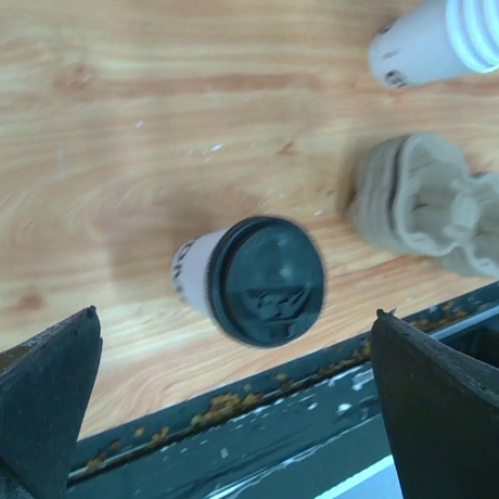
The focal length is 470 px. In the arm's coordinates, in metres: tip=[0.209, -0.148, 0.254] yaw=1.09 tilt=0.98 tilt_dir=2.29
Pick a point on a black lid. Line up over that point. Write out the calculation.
Black lid: pixel (264, 265)
Going straight down, the gripper lands at: (82, 284)
Gap right in the picture ≈ 0.090 m
Gap up in the picture ≈ 0.018 m
Picture right, in the arm's axes = (cos(yaw), sin(yaw)) = (cos(1.09), sin(1.09)) = (0.462, 0.887)
Picture up, in the arm's axes = (-sin(yaw), cos(yaw)) = (-0.887, 0.462)
Move = gap right × picture right + gap up × picture up = 0.090 × (0.462, 0.887) + 0.018 × (-0.887, 0.462) = (0.026, 0.088) m
Target = tip + move = (0.209, -0.148) + (0.026, 0.088) = (0.235, -0.060) m
Length of the move = √(0.026² + 0.088²) = 0.092 m
Already lined up (within 0.02 m)? 0.092 ≥ 0.02, so no
